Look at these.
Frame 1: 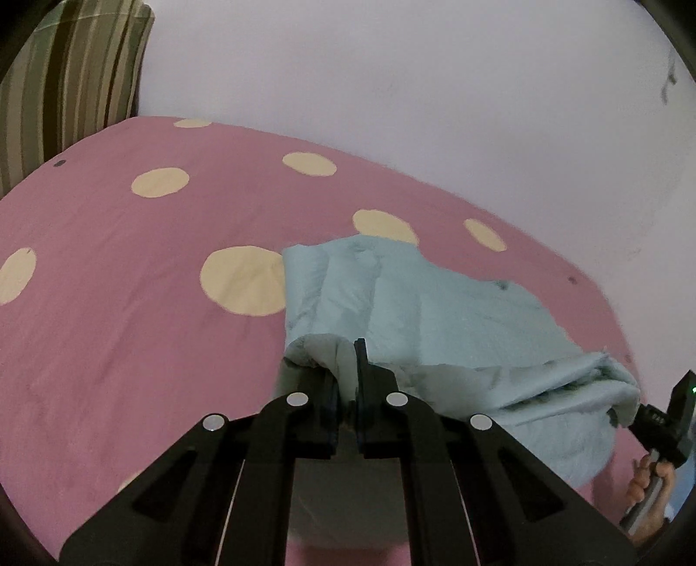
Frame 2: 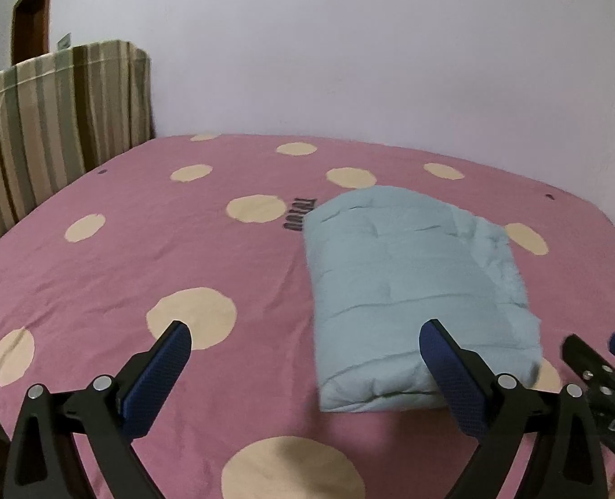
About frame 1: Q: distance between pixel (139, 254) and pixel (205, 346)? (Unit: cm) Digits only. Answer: 14.5
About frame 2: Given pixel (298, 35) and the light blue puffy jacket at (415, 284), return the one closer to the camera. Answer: light blue puffy jacket at (415, 284)
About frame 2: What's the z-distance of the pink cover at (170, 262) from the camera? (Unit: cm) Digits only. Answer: 35.2
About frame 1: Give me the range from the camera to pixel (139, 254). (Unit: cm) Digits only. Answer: 23.3
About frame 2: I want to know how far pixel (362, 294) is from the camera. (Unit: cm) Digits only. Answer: 22.4
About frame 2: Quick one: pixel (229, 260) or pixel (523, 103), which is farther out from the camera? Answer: pixel (523, 103)
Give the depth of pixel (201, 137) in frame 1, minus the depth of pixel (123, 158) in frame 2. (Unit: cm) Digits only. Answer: -29.4
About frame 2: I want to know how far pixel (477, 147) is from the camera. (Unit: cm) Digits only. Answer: 69.9
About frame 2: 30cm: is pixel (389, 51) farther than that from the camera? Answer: Yes
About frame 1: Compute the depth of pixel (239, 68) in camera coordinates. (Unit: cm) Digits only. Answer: 45.9
